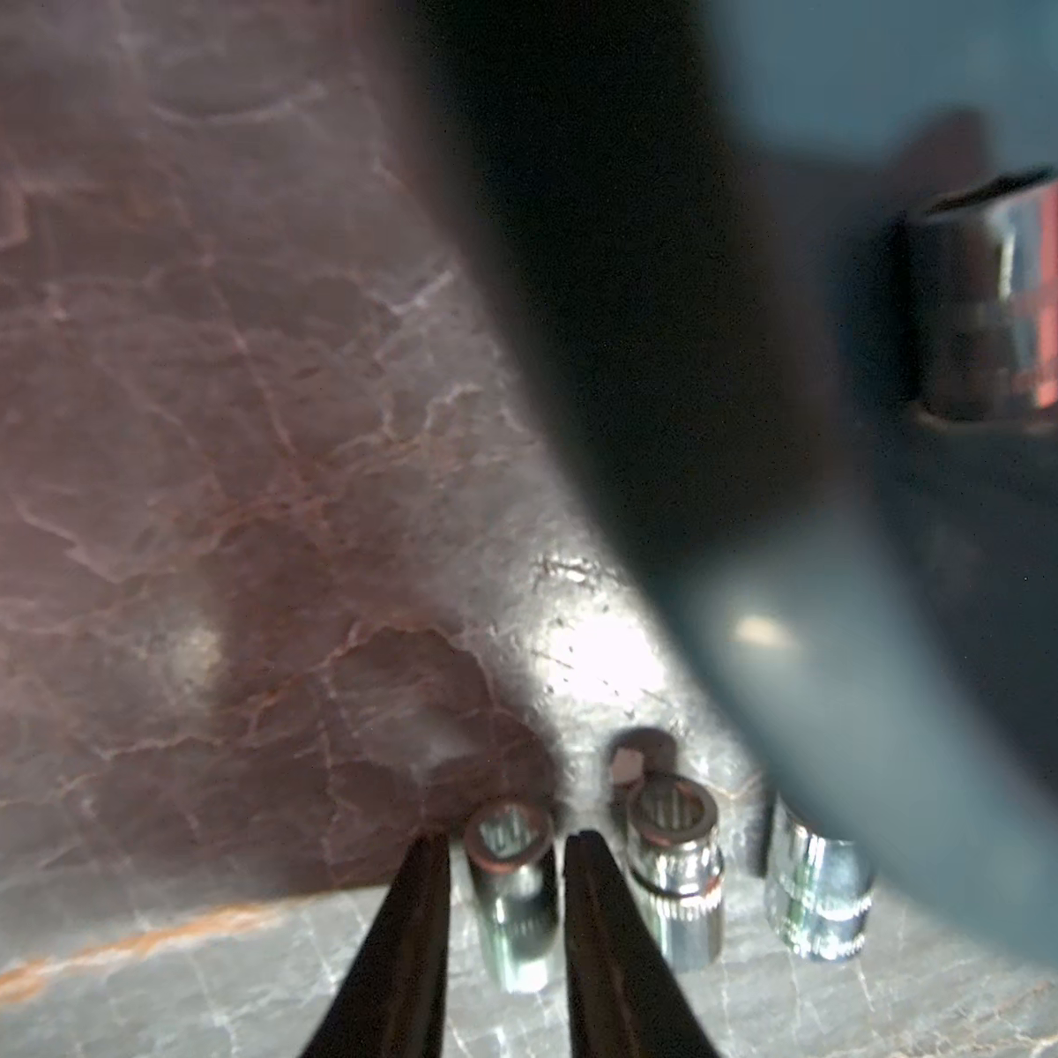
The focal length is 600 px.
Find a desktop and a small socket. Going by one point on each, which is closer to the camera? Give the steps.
Desktop: pixel (35, 460), depth ≈ 7.0 cm
Small socket: pixel (516, 914), depth ≈ 9.3 cm
Depths: 7.0 < 9.3
Closer: desktop
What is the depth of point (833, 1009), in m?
0.132
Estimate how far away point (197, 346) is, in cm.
7.0
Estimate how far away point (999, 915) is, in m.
0.134
